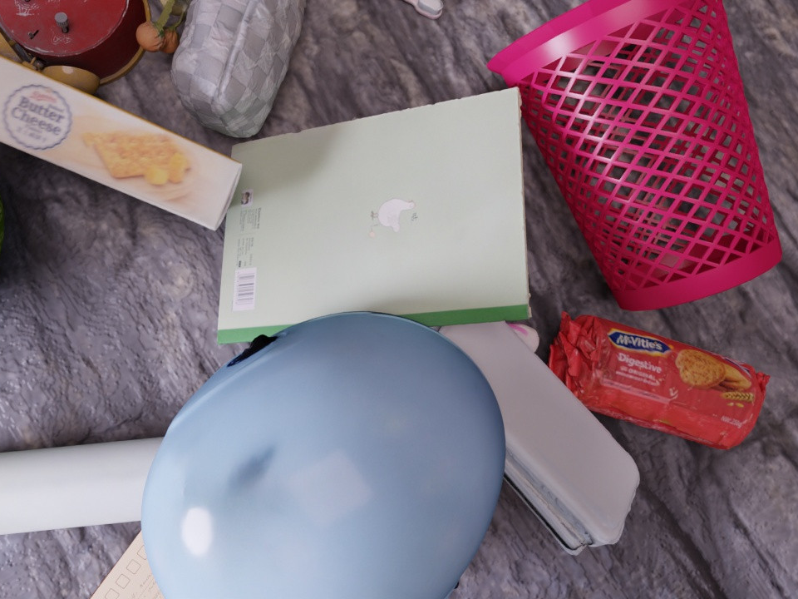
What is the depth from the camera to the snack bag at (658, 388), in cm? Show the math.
Edge pixels: (550, 349), (759, 413)
True size parallel to the image plane: about 18.2 cm
Apparent size = sqrt((759 - 550)^2 + (413 - 349)^2) = 219 px
Focal length: about 760 px
Distance from the camera = focal length * true size / apparent size = 760 * 18.2 / 219 = 63.2 cm
